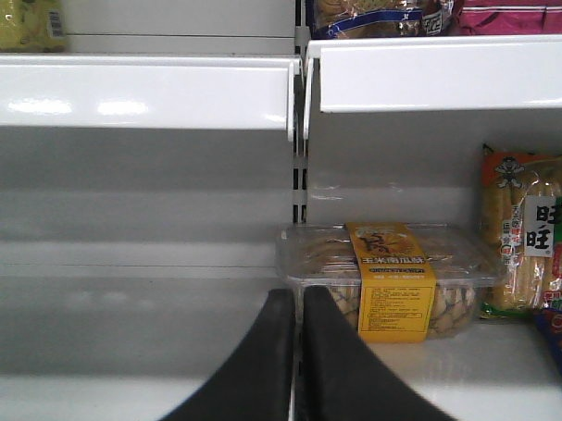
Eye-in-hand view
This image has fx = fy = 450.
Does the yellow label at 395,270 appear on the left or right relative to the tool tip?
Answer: Right
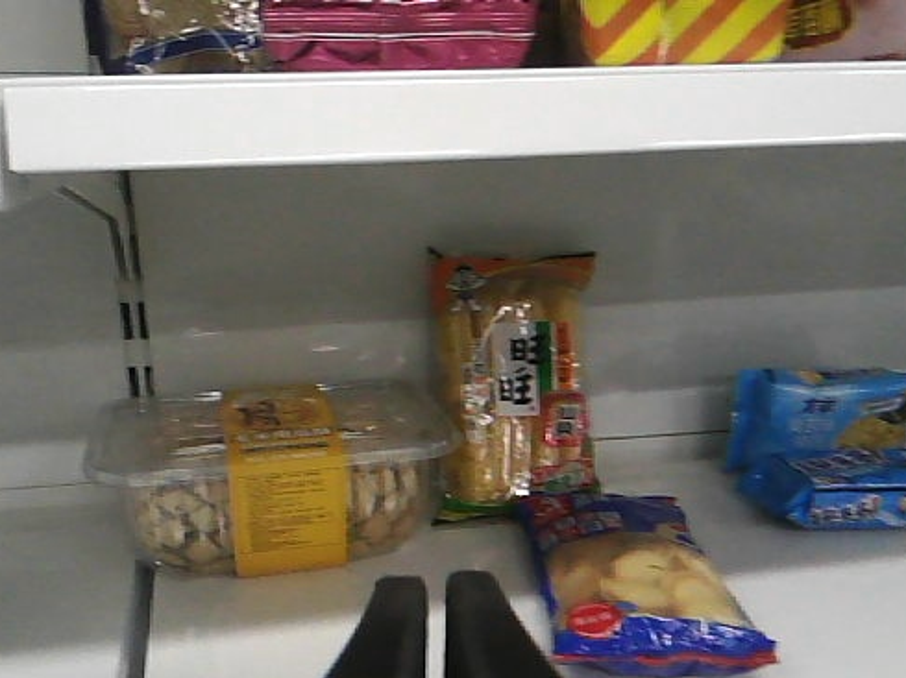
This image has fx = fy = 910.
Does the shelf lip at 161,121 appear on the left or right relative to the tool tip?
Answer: Left
